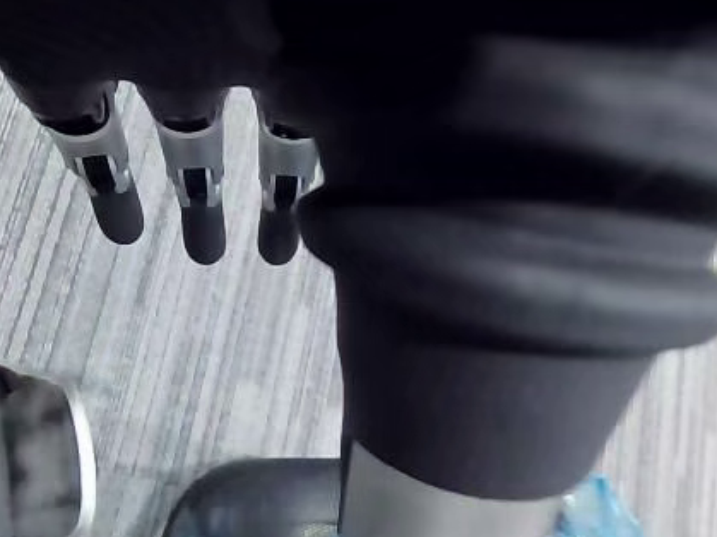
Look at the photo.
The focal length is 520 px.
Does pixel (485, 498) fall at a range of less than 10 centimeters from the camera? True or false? True
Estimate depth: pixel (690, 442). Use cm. 85.1 centimeters
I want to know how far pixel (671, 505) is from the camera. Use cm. 79.8 centimeters
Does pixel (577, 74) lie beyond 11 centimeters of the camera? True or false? False
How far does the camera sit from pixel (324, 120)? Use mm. 65 millimeters
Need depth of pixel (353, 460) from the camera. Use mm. 80 millimeters
